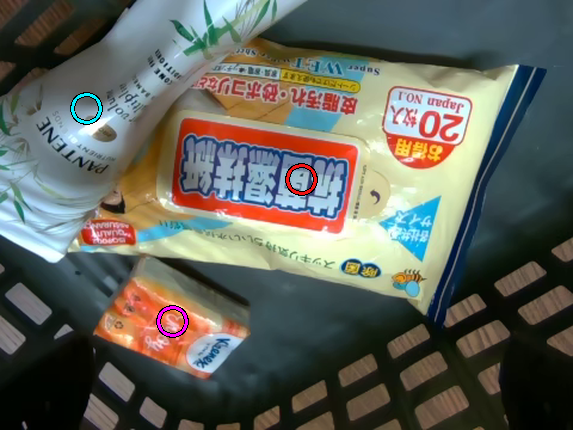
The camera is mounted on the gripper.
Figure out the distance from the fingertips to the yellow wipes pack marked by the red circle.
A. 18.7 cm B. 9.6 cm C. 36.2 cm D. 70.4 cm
B. 9.6 cm
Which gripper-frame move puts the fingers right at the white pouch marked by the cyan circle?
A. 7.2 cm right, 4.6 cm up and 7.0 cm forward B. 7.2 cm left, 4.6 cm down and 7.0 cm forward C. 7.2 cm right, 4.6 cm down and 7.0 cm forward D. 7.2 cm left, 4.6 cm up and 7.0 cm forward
D. 7.2 cm left, 4.6 cm up and 7.0 cm forward
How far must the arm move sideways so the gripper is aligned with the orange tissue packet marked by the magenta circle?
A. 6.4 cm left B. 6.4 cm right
A. 6.4 cm left
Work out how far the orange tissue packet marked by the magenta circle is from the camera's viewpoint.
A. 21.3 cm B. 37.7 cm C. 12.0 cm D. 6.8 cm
A. 21.3 cm
